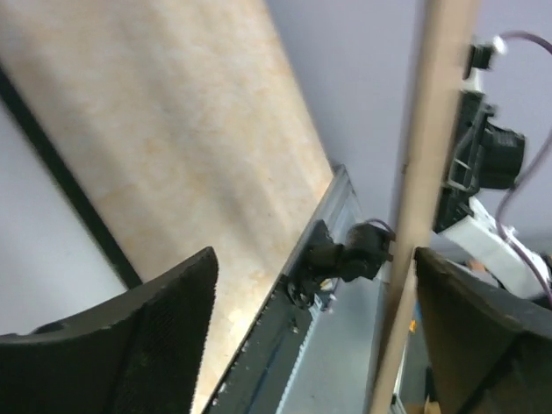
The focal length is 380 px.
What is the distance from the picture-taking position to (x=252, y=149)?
61.4 centimetres

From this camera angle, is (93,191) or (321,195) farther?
(321,195)

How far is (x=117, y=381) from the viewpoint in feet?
0.247

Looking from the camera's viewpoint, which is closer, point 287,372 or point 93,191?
point 93,191

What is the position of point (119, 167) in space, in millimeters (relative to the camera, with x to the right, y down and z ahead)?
(-160, -40, 409)

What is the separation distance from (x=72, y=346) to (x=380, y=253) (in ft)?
1.886

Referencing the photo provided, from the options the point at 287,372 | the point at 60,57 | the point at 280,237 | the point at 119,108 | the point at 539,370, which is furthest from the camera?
the point at 280,237

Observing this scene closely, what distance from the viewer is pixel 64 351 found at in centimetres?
6.1

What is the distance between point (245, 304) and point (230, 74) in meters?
0.347

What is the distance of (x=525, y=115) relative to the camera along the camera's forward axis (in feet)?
2.293

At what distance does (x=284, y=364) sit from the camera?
1.908ft

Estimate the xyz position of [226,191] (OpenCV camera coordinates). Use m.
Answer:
(-0.068, -0.022, 0.544)

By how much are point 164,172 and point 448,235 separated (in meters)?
0.390

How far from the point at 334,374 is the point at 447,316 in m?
0.682

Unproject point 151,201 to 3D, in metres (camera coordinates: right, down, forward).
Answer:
(-0.136, -0.006, 0.434)

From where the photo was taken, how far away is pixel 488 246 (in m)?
0.512

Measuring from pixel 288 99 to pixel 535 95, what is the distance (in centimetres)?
47.7

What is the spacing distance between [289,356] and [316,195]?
32.5 cm

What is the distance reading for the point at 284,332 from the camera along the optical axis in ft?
1.959

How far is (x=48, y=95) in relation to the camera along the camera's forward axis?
0.360 meters

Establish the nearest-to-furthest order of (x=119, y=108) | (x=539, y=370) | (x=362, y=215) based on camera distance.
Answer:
(x=539, y=370) < (x=119, y=108) < (x=362, y=215)

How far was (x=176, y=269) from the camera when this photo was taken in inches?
4.77

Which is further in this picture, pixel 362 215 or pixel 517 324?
pixel 362 215
